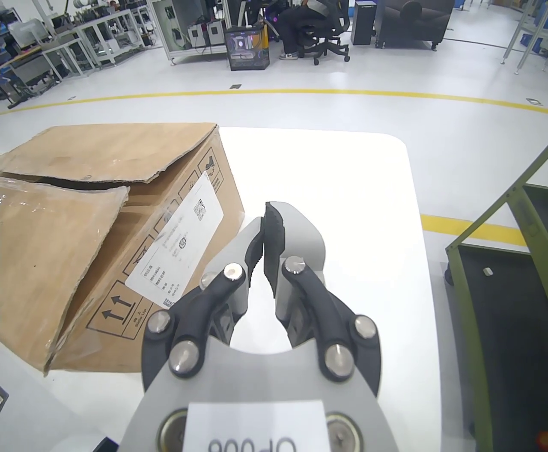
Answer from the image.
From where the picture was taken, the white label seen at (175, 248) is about 19 cm away.
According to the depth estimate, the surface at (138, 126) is 24 cm from the camera.
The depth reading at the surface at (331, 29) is 218 cm.
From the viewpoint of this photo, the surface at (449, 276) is 77 cm away.
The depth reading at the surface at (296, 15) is 215 cm.
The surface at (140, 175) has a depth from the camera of 16 cm.
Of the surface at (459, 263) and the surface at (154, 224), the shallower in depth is the surface at (154, 224).
